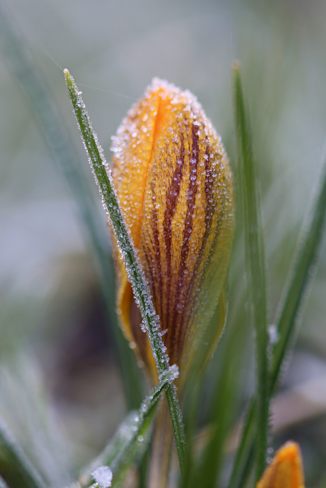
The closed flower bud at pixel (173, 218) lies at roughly 3 in from the camera.
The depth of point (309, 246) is 3 in.
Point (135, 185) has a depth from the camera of 3 in.
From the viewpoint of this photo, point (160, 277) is 3 in away.
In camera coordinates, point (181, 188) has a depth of 3 in.
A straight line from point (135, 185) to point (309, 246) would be 1 in long.
